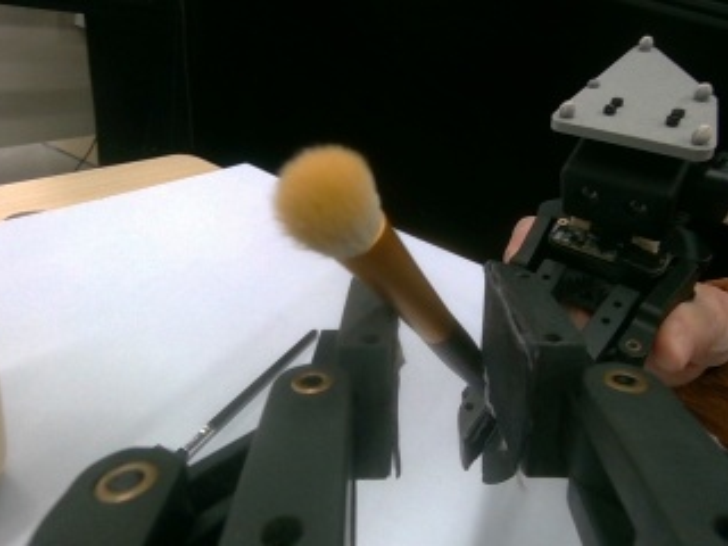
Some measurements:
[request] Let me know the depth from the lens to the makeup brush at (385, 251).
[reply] Approx. 7.3 cm.
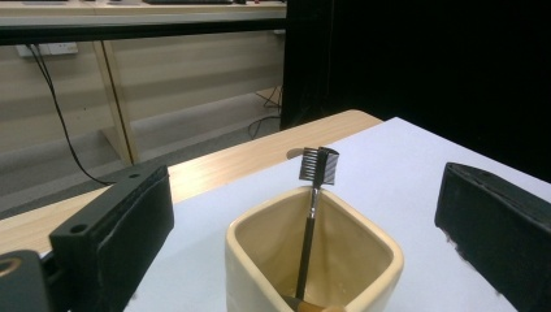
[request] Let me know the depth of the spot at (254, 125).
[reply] Approx. 194.7 cm.
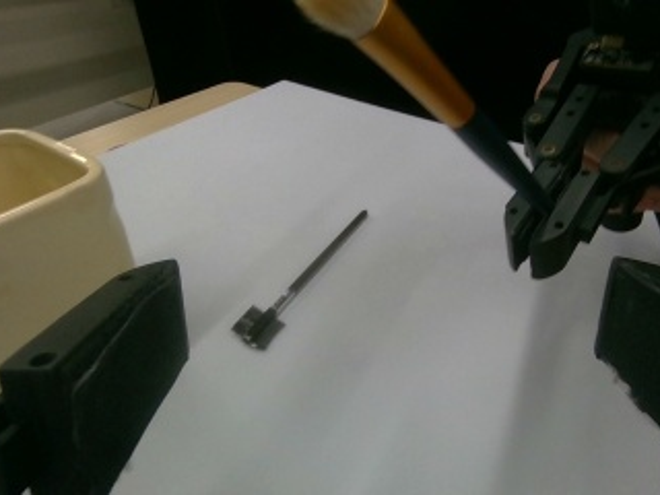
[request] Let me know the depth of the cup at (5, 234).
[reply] Approx. 17.1 cm.
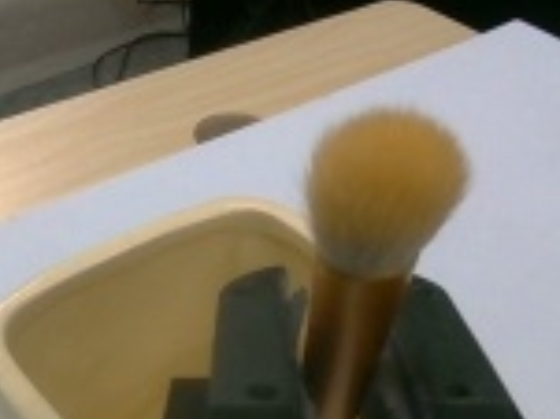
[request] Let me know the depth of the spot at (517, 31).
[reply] Approx. 57.1 cm.
